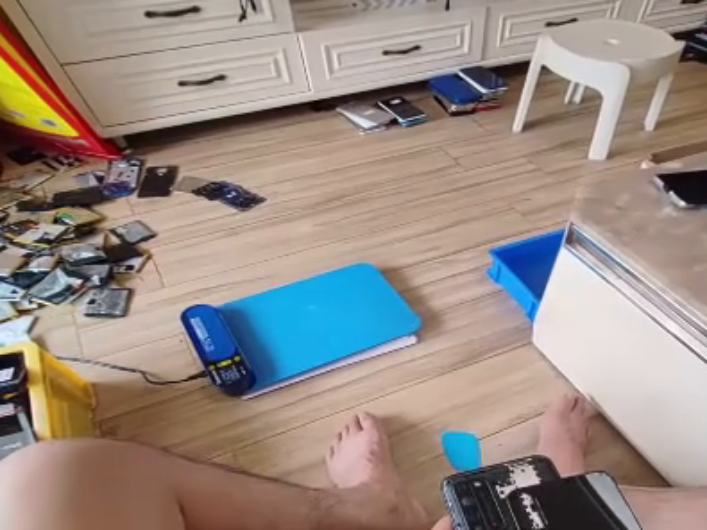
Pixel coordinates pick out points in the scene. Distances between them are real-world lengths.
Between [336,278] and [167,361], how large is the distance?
1.097 feet

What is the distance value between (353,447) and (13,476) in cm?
46.4

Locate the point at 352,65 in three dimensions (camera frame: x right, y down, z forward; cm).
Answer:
(0.8, -64.6, 144.1)

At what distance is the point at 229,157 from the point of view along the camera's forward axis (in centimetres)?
145.8

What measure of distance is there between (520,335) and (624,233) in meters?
0.431

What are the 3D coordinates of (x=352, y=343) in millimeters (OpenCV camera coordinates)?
(2, 173, 913)

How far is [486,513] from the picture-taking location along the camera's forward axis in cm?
31.5

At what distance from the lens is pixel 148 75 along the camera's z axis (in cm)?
134.2

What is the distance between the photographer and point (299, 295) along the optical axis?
1012 millimetres

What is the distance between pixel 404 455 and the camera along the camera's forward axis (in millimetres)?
783

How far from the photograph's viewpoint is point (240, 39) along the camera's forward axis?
1.316 metres

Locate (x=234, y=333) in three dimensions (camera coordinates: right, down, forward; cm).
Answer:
(-19.0, 15.2, 95.2)

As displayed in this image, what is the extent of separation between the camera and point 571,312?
0.697m

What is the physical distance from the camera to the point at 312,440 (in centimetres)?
81.5

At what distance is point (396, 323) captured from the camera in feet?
3.042
